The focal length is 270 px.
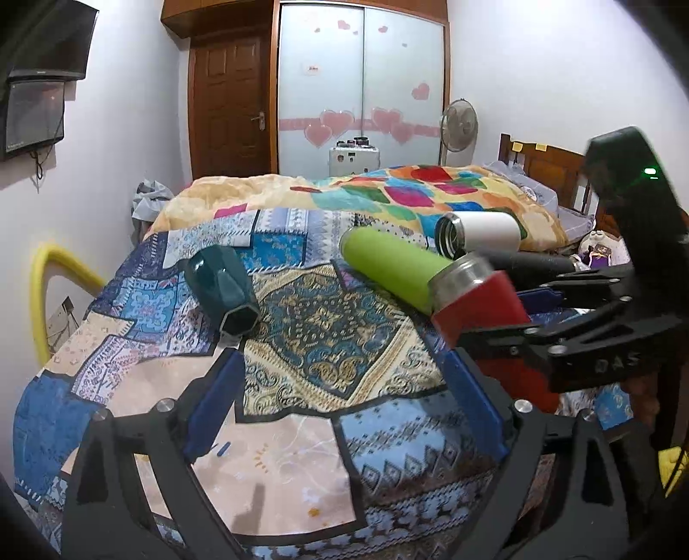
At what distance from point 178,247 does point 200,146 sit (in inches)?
91.49

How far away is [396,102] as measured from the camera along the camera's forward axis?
73.74 inches

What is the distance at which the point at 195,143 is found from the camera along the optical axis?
2.149 meters

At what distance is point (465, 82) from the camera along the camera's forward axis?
5.329 feet

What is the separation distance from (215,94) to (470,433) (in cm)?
298.0

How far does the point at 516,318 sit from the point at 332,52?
2.327 meters

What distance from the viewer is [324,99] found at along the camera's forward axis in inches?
69.93

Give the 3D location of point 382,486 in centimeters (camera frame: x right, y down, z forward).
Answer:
(2.2, 12.7, 12.2)

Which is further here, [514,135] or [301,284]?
[514,135]

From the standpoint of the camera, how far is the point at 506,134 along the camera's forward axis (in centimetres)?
136.5

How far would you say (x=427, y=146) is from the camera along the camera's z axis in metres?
2.117

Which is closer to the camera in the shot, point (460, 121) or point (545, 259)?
point (545, 259)

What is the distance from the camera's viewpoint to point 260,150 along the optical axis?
236.3cm

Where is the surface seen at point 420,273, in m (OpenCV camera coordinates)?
(0.076, -0.004, 0.263)

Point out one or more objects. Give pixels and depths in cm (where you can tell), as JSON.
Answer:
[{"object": "white cup", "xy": [478, 233], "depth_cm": 34.7}, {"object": "yellow rail", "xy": [43, 280]}, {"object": "dark teal cup", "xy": [222, 289], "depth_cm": 23.7}, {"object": "green cup", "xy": [388, 267], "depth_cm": 29.8}, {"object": "patterned quilt", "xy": [302, 457], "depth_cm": 14.2}, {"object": "red cup", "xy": [478, 306], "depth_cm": 14.7}]

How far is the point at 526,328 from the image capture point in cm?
10.9

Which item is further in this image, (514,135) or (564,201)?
(514,135)

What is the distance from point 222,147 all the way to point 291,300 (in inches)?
104.22
